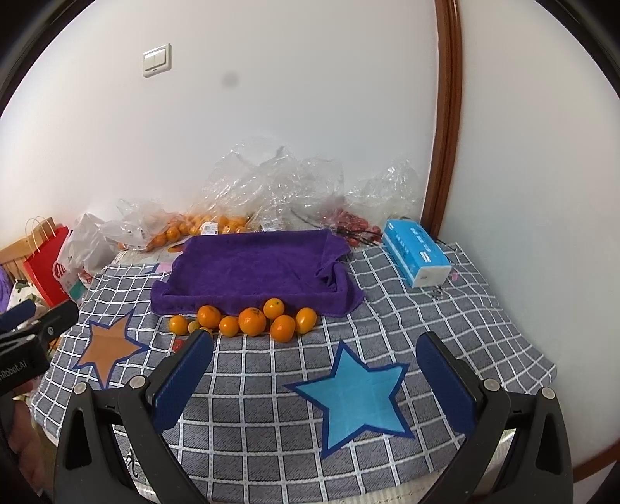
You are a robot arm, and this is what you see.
### So how far away from us is the surface at <403, 173> in this picture?
roughly 0.555 meters

### The surface at <115, 289> closer than the surface at <245, 405>?
no

### Camera-to-surface at <483, 323> range?
roughly 0.348 meters

### Distance from the surface at <454, 98> to the surface at <115, 289>?
roughly 0.998 meters

### Give me the range from the camera to the surface at <330, 59>.
roughly 0.436 meters

### If I'm looking through this camera, how far away is the surface at <454, 98>?
roughly 0.458 meters

### Please report the distance between the lens and the surface at <429, 251>.
roughly 0.429 meters

### What is the Euclidean distance between the surface at <483, 323> and the surface at <403, 173>?
roughly 0.407 meters

